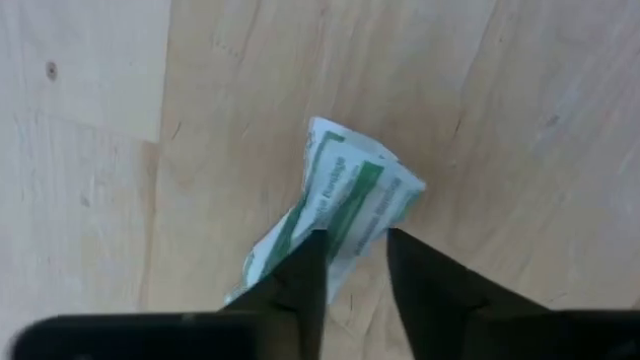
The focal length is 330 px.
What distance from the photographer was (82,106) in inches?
4.43

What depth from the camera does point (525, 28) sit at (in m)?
0.094

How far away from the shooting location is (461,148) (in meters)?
0.108

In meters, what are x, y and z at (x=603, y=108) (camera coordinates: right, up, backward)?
(0.089, 0.022, -0.100)

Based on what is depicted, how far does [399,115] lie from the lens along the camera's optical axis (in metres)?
0.106

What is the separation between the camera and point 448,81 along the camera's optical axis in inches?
3.98

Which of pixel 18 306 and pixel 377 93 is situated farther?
pixel 18 306

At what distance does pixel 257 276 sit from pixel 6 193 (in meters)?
0.102

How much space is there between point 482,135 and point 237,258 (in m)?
0.099

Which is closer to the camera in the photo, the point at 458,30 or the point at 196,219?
the point at 458,30

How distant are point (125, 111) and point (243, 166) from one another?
0.044 meters

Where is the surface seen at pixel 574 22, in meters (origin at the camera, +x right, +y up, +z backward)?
(0.073, 0.045, -0.093)

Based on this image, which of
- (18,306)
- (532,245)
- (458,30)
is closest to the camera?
(458,30)

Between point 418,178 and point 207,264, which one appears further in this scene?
point 207,264

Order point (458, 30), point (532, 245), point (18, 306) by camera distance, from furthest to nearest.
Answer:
point (18, 306), point (532, 245), point (458, 30)

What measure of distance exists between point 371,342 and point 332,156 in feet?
0.289

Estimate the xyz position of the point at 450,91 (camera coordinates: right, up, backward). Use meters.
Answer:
(0.041, 0.028, -0.102)

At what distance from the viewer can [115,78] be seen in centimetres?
10.8

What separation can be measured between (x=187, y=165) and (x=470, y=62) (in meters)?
0.100

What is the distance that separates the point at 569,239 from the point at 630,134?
4.0cm

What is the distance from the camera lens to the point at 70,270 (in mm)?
138

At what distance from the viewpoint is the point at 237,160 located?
0.115 meters

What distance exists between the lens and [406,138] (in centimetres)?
10.8
